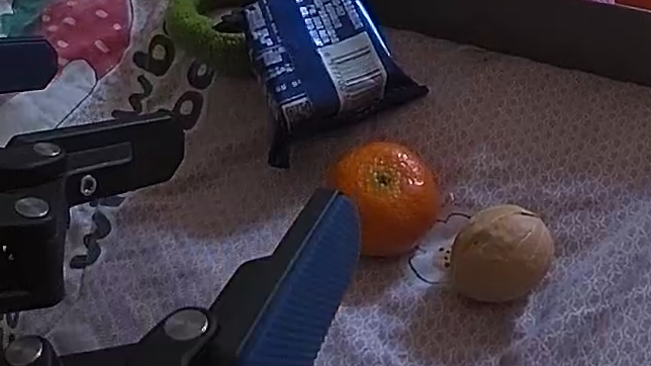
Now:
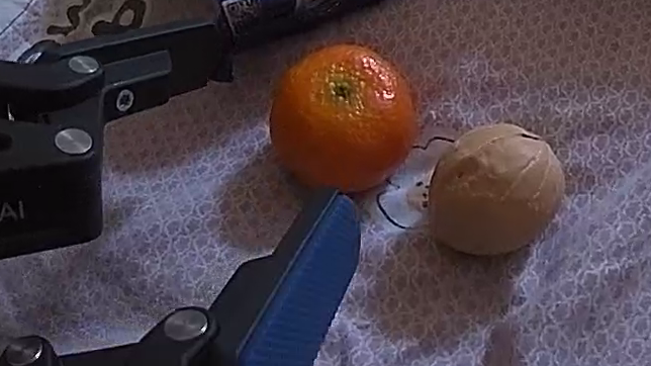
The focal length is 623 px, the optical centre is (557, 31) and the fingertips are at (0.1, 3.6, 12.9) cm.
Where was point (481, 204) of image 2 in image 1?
[491, 264]
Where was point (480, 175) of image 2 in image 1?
[491, 243]
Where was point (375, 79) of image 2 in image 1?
[408, 170]
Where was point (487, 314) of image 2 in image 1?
[496, 346]
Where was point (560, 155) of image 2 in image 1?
[550, 227]
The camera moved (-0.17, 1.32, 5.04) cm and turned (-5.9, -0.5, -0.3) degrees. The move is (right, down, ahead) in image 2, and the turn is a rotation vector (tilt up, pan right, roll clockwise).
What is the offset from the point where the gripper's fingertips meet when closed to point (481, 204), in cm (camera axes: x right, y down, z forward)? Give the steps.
In image 1: (491, 264)
Lens distortion: too large to triangulate
Depth by eye ≈ 13.6 cm
Right of the camera = (x − centre x) × depth / focal length = (481 − 557) × 13.6 / 623 = -1.7 cm
Down from the camera = (y − centre y) × depth / focal length = (204 − 31) × 13.6 / 623 = 3.8 cm
From the fingertips = (right, down, depth) − fingertips = (-1.7, 3.8, 13.6) − (0.1, 3.6, 12.9) = (-1.8, 0.2, 0.7) cm
Between the fingers? maybe
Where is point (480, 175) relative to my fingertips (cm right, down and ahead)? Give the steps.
In image 1: (491, 243)
Lens distortion: too large to triangulate
Depth by eye ≈ 13.7 cm
Right of the camera = (x − centre x) × depth / focal length = (480 − 557) × 13.7 / 623 = -1.7 cm
Down from the camera = (y − centre y) × depth / focal length = (175 − 31) × 13.7 / 623 = 3.2 cm
From the fingertips = (right, down, depth) − fingertips = (-1.7, 3.2, 13.7) − (0.1, 3.6, 12.9) = (-1.8, -0.4, 0.8) cm
Between the fingers? maybe
